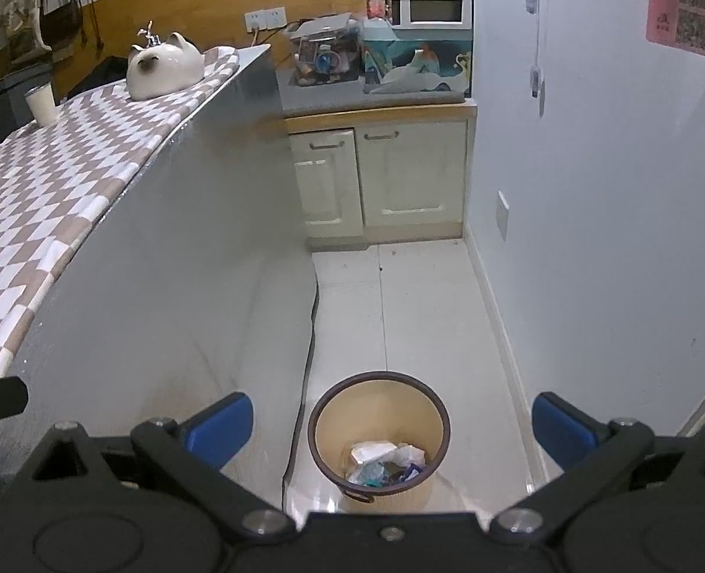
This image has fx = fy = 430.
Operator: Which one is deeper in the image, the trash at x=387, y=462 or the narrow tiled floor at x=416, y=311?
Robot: the narrow tiled floor
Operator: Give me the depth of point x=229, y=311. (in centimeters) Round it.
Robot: ~69 centimeters
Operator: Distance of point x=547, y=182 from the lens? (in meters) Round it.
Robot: ~0.71 meters
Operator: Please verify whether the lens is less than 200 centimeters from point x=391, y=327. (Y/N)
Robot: Y
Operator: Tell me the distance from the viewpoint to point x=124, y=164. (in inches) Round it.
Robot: ~17 inches
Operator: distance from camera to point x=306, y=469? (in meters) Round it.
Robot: ~0.92 meters
